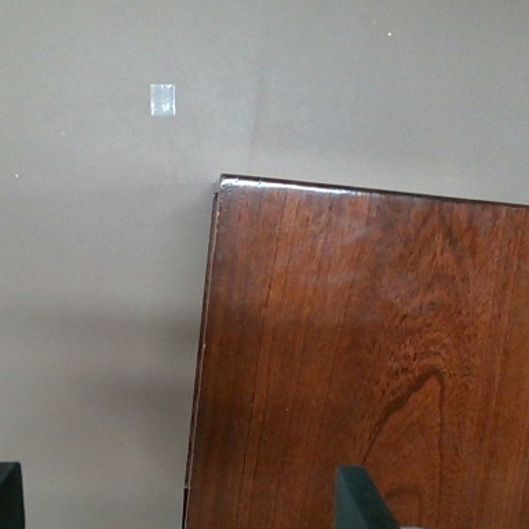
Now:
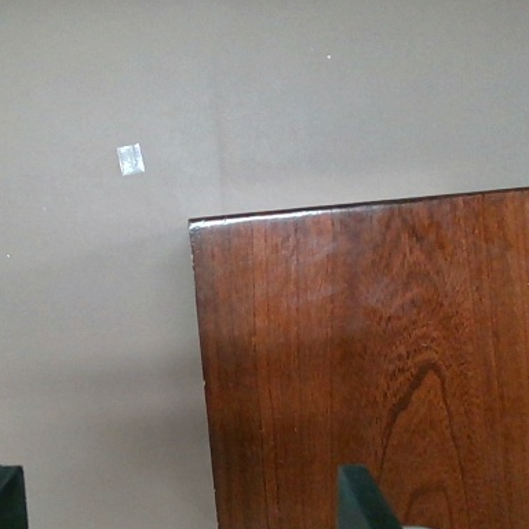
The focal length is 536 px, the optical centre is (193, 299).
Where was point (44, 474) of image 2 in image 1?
[15, 405]
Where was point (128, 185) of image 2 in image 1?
[155, 126]
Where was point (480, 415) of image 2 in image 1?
[471, 429]
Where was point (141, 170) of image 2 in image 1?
[171, 113]
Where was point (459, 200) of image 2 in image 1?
[502, 209]
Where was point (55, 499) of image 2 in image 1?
[22, 431]
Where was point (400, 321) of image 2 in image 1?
[414, 321]
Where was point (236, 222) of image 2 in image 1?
[270, 187]
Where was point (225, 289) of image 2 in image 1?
[245, 255]
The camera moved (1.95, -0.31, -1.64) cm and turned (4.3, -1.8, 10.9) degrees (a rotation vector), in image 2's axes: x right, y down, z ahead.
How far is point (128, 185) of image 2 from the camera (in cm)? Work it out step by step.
Match in image 1: (155, 126)
Lens distortion: small
With the camera's turn undone = (155, 126) rotated by (-4.3, 1.8, -10.9) degrees = (145, 178)
Shift in x = 145 − 128 = 17 px
Pixels from centre = 145 − 193 = -48 px
Depth = (focal length × move right − pixels from centre × move ahead) / shift = (536 × 1.95 − (-48) × (-1.64)) / 17 = (1045.2 − 78.72) / 17 = 966.48 / 17 = 56.9 cm
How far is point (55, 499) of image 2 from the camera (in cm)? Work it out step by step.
Match in image 1: (22, 431)
Lens distortion: small
With the camera's turn undone = (22, 431) rotated by (-4.3, 1.8, -10.9) degrees = (69, 502)
Shift in x = 69 − 55 = 14 px
Pixels from centre = 69 − 193 = -124 px
Depth = (focal length × move right − pixels from centre × move ahead) / shift = (536 × 1.95 − (-124) × (-1.64)) / 14 = (1045.2 − 203.36) / 14 = 841.84 / 14 = 60.1 cm
